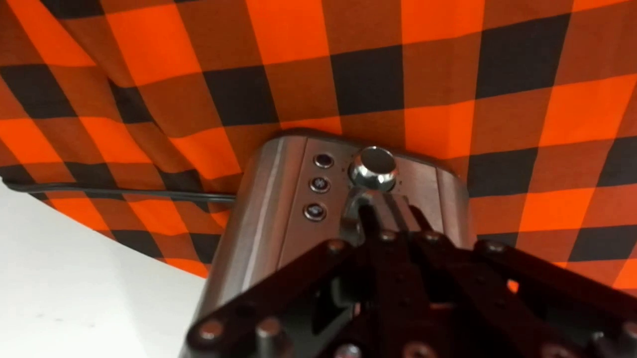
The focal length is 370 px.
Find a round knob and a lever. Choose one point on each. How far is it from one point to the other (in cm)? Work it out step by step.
Round knob: pixel (374, 169), depth ≈ 18.6 cm
Lever: pixel (352, 210), depth ≈ 17.8 cm
Difference in the image plane ≈ 2.4 cm
Depth difference = 18.6 − 17.8 = 0.8 cm
Straight-line distance = √(difference in the image plane² + depth difference²) = √(2.4² + 0.8²) = 2.5 cm
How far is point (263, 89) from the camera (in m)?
0.219
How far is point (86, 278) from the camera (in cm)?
42.6
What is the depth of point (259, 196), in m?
0.185
